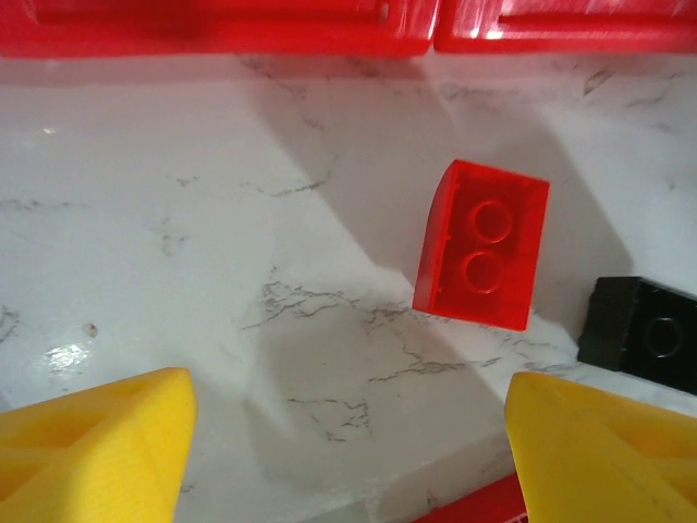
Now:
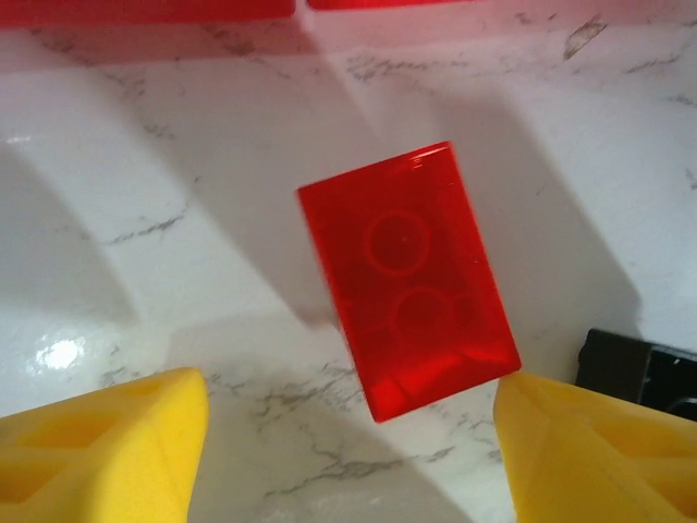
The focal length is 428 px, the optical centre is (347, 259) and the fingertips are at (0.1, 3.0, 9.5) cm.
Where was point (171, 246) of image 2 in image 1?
[316, 201]
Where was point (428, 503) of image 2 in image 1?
[481, 398]
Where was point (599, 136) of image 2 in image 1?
[606, 148]
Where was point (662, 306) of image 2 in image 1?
[647, 267]
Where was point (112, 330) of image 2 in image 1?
[272, 255]
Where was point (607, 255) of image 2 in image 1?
[610, 229]
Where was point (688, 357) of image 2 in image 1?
[663, 288]
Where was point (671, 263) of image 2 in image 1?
[654, 238]
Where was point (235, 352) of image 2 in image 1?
[355, 277]
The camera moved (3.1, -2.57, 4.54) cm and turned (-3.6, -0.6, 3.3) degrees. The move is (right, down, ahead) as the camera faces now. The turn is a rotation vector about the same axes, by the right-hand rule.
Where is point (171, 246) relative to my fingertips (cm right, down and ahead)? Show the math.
Same point in image 1: (316, 201)
Lens distortion: small
With the camera's turn undone = (316, 201) rotated by (3.6, 0.6, -3.3) degrees = (316, 175)
Disparity in x = 316 - 171 = 145 px
Pixels from centre = 316 - 347 = -31 px
Depth = (focal length × move right - pixels from centre × move ahead) / disparity = (428 × 3.1 - (-31) × 4.54) / 145 = (1326.8 - (-140.74)) / 145 = 1467.54 / 145 = 10.1 cm
Right of the camera = (x - centre x) × depth / focal length = (171 - 347) × 10.1 / 428 = -4.2 cm
Down from the camera = (y - centre y) × depth / focal length = (246 - 259) × 10.1 / 428 = -0.3 cm
Offset = (right, down, depth) - fingertips = (-4.2, -0.3, 10.1) - (0.1, 3.0, 9.5) = (-4.3, -3.3, 0.6) cm
Would closing now pinch that exact spot? no
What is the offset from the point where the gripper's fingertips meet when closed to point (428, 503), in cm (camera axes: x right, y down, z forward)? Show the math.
Same point in image 1: (481, 398)
Lens distortion: small
With the camera's turn undone = (481, 398) rotated by (3.6, 0.6, -3.3) degrees = (490, 361)
Disparity in y = 361 - 503 = -142 px
Pixels from centre = 361 - 259 = 102 px
Depth = (focal length × move down - pixels from centre × move ahead) / disparity = (428 × (-2.57) - 102 × 4.54) / (-142) = (-1099.96 - 463.08) / (-142) = -1563.04 / (-142) = 11.0 cm
Right of the camera = (x - centre x) × depth / focal length = (428 - 347) × 11.0 / 428 = 2.1 cm
Down from the camera = (y - centre y) × depth / focal length = (503 - 259) × 11.0 / 428 = 6.3 cm
Offset = (right, down, depth) - fingertips = (2.1, 6.3, 11.0) - (0.1, 3.0, 9.5) = (2.0, 3.3, 1.5) cm
Would closing now pinch that exact spot? no
